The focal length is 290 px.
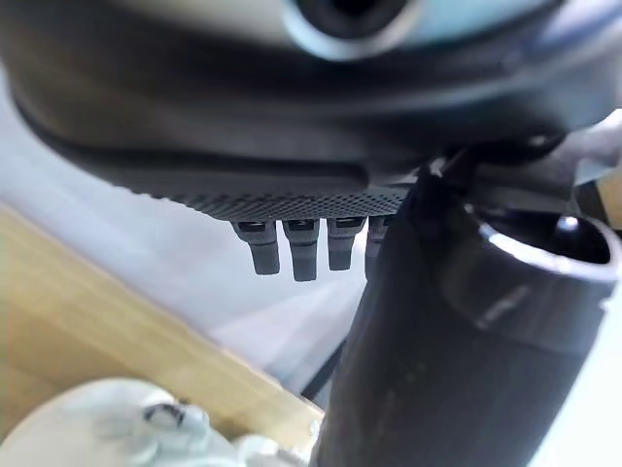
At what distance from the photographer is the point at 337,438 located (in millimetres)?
76

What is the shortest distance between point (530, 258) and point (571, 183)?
19 mm

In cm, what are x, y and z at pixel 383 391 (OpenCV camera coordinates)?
(1.2, 3.1, 6.2)

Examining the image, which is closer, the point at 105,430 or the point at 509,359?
the point at 509,359

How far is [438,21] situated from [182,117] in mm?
38

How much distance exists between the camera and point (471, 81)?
4.2 centimetres

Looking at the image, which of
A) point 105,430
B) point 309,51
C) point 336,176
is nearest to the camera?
point 309,51

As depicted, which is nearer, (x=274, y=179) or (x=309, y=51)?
(x=309, y=51)

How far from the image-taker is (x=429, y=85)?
42mm

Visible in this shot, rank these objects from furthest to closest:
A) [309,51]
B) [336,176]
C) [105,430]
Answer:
[105,430] > [336,176] > [309,51]

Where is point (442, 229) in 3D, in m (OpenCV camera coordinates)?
(0.021, -0.003, 0.052)

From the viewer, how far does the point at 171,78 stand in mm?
40

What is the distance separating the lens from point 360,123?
0.155 ft

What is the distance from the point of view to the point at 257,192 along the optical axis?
0.07 m

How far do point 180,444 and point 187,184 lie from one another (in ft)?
0.53

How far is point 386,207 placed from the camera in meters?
0.09

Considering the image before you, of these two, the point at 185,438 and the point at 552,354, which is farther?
the point at 185,438

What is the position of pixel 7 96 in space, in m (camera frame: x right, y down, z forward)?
(-0.193, -0.090, 0.175)

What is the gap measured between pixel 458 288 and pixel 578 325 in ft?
0.06

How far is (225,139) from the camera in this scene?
50 millimetres

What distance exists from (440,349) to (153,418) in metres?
0.18

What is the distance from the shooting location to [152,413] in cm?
17.3

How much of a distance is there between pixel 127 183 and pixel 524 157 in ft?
0.24
